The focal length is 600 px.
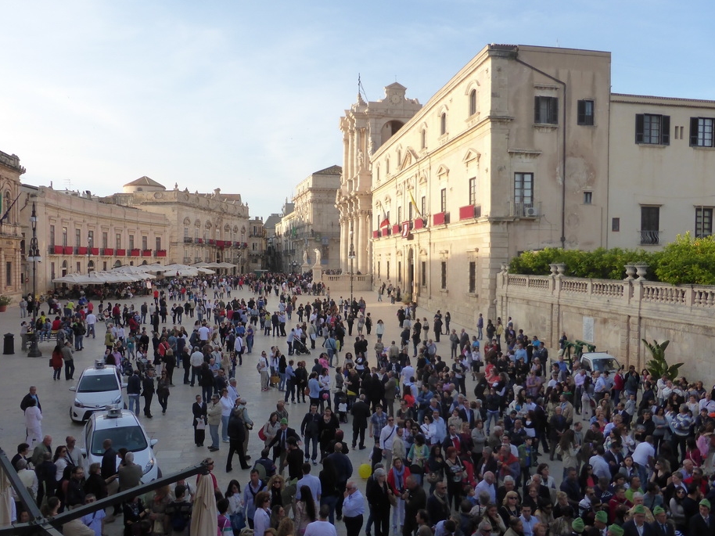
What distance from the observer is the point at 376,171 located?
54.1 metres

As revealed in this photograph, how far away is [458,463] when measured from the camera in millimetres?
8811

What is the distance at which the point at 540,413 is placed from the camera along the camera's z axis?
11057mm

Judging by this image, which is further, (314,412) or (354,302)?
(354,302)

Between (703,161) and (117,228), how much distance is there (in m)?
48.9

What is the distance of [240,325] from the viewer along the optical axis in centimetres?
2236

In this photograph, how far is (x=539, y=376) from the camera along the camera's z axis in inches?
571

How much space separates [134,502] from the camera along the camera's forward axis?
8327 mm

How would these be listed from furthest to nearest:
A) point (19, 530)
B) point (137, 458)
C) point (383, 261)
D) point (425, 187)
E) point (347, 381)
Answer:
1. point (383, 261)
2. point (425, 187)
3. point (347, 381)
4. point (137, 458)
5. point (19, 530)

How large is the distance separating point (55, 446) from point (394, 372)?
7.45 meters

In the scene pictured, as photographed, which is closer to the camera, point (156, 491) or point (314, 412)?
point (156, 491)

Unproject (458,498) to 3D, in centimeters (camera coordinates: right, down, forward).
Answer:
(151, 344, 893)

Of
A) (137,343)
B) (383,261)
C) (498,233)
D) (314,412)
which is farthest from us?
(383,261)

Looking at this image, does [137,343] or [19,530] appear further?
[137,343]

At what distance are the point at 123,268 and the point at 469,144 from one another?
2845cm

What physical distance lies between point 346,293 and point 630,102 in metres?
27.8

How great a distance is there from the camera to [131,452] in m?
9.18

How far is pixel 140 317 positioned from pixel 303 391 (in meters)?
17.6

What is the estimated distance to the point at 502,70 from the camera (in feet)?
89.3

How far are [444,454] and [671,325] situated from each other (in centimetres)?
1006

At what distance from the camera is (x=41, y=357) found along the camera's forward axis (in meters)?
21.7

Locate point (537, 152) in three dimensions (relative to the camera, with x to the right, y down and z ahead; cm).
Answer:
(821, -524, 2769)

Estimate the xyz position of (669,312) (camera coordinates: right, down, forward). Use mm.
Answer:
(8328, 1196, 16241)
